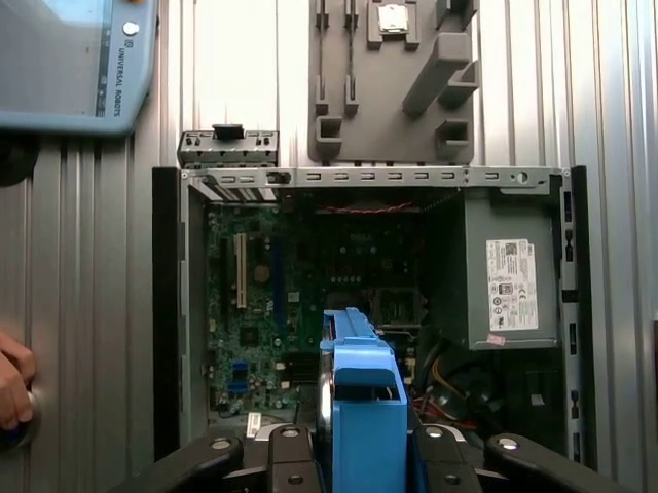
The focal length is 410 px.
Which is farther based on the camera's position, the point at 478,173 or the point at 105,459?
the point at 105,459

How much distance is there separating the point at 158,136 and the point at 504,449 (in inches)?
19.87

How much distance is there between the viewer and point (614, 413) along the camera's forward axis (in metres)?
0.51

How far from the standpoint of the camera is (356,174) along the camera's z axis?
1.079 ft

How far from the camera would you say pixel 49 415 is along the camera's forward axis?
47.7cm

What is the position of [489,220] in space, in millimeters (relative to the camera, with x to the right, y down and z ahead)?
(138, -27, 348)

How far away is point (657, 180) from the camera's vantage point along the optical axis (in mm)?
524

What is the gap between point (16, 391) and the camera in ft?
1.44

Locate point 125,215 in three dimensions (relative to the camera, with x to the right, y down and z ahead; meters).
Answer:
(-0.245, -0.044, 0.489)

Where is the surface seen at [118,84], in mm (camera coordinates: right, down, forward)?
(-241, -191, 461)

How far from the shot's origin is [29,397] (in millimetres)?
468

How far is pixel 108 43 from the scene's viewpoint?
464 mm

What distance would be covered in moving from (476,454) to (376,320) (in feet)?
1.19

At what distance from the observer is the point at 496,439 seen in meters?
0.11

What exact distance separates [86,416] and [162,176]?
13.36 inches

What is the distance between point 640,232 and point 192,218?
547 millimetres

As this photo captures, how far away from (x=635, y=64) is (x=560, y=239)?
0.37m

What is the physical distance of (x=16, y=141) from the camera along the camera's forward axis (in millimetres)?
475

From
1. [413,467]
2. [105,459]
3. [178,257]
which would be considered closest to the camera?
[413,467]

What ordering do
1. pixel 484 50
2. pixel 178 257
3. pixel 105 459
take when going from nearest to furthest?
pixel 178 257 < pixel 105 459 < pixel 484 50

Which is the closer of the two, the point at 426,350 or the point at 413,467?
the point at 413,467

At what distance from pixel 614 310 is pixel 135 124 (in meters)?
0.65

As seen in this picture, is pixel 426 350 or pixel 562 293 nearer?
pixel 562 293
